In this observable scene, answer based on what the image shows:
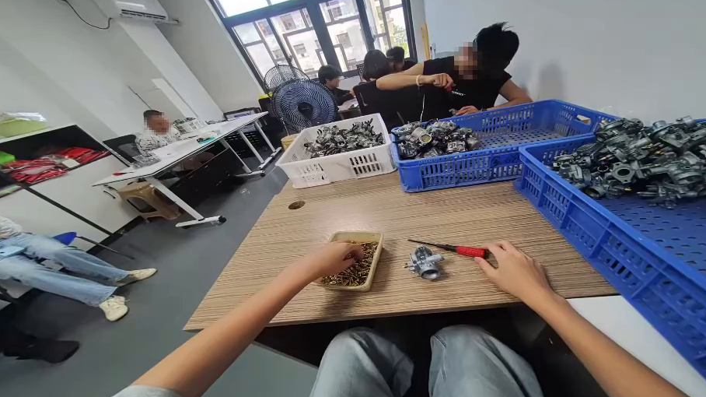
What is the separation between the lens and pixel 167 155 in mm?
2234

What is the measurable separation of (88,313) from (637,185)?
9.788ft

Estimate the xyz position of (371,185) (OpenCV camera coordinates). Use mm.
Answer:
(71, -61, 896)

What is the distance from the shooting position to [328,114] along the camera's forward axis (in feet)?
5.94

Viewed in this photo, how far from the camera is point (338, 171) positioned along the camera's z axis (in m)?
0.92

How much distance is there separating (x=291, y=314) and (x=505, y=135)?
3.517 feet

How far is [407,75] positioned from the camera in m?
1.22

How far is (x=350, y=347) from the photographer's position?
1.871ft

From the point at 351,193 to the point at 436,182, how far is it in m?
0.30

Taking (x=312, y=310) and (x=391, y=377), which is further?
(x=391, y=377)

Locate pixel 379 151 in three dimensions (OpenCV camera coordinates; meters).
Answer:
(0.096, -0.216, 0.876)

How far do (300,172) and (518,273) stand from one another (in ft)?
2.62

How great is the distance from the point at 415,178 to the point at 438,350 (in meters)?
0.59

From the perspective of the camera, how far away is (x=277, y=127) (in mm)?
4306

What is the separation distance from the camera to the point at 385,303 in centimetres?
43.2

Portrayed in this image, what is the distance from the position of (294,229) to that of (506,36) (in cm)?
126.0

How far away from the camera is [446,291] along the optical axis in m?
0.41

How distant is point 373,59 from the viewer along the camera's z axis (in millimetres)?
1850

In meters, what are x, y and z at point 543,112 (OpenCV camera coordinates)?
(0.710, -0.419, 0.871)
